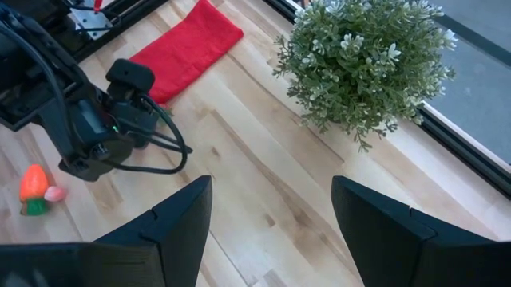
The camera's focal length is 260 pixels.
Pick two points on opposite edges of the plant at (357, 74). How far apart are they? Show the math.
Physical span: about 20.0 cm
Endpoints: (277, 74), (453, 74)
Apparent span = 453 - 277 = 176 px
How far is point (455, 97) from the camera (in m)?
1.33
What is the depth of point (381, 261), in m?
0.07
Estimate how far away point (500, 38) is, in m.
1.42
